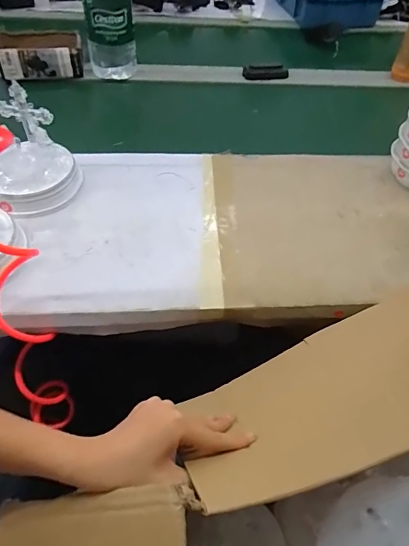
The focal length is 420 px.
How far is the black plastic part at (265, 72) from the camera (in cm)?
99.9
